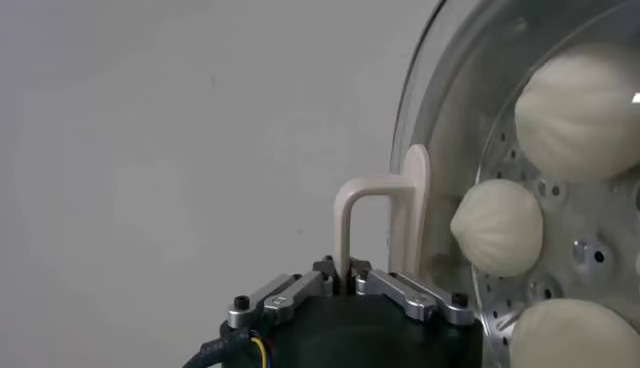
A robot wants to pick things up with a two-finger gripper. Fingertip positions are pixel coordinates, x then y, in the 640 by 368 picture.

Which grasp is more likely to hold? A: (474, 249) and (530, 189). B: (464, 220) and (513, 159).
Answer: A

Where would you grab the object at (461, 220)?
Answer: [[493, 281], [496, 173]]

